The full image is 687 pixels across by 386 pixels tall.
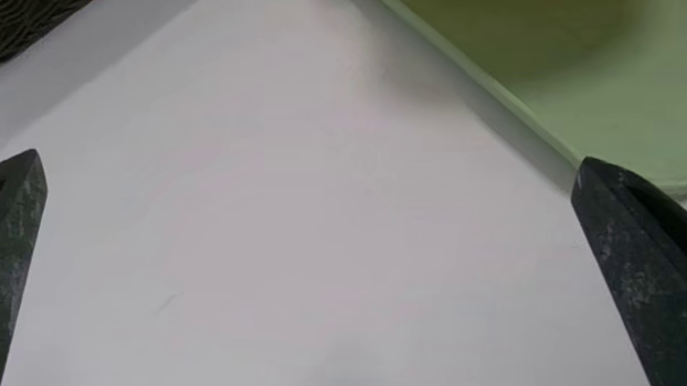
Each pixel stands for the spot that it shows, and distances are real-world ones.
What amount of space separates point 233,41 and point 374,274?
0.135m

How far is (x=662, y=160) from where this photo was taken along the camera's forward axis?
10.07 inches

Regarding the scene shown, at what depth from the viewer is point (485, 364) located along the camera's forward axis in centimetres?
23.8

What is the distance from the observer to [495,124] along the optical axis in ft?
0.914

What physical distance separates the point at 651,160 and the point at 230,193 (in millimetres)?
154

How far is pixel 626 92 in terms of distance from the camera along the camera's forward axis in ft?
0.889

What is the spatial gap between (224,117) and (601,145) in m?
0.150

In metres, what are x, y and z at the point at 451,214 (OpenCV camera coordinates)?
(0.038, 0.008, 0.265)

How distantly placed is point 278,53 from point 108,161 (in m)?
0.091

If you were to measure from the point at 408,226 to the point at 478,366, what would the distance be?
0.056 meters

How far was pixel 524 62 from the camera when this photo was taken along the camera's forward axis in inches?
11.24

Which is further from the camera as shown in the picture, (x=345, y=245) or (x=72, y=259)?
(x=72, y=259)

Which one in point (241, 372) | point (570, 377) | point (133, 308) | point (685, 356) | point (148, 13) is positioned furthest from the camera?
point (148, 13)

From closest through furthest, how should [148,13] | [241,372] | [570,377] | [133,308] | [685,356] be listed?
1. [685,356]
2. [570,377]
3. [241,372]
4. [133,308]
5. [148,13]

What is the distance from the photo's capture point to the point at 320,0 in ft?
1.073

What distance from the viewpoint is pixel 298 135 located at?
11.62 inches

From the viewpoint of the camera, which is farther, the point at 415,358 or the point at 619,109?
the point at 619,109

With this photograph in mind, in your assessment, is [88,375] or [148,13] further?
[148,13]

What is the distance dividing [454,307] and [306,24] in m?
0.147

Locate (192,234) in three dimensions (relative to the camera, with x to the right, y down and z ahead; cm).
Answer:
(-6.2, 1.7, 28.4)

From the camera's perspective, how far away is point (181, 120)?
0.313 m

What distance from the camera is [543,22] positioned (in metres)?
0.292

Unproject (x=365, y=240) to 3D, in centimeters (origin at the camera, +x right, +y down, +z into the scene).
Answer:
(0.7, 1.8, 26.7)
